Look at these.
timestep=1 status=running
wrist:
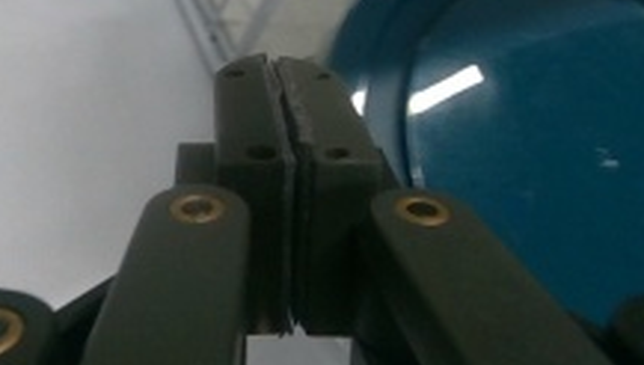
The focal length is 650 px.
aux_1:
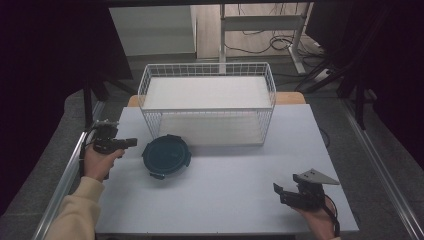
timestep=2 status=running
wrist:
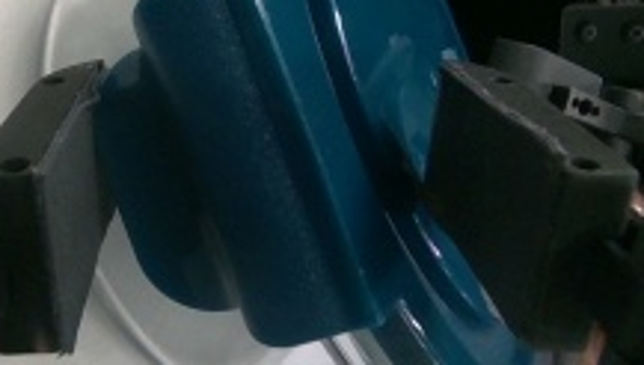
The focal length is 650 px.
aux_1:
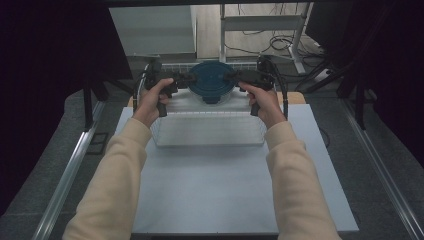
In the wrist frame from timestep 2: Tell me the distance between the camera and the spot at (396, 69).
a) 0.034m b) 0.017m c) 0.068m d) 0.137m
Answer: d) 0.137m
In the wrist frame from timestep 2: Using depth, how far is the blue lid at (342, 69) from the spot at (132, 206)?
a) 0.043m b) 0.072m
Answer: a) 0.043m
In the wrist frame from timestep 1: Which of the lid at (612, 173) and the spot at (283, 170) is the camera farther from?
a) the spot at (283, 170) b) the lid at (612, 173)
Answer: b) the lid at (612, 173)
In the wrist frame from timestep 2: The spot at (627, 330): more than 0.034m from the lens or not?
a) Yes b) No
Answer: a) Yes
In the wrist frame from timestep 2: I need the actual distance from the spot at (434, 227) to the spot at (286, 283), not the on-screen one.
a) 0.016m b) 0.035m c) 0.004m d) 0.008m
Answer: b) 0.035m
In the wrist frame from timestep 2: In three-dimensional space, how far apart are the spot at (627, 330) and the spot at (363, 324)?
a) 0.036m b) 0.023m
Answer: a) 0.036m
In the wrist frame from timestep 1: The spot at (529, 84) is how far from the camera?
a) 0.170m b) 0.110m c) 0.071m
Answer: a) 0.170m
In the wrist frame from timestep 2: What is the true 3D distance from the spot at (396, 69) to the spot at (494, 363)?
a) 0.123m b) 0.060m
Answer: b) 0.060m
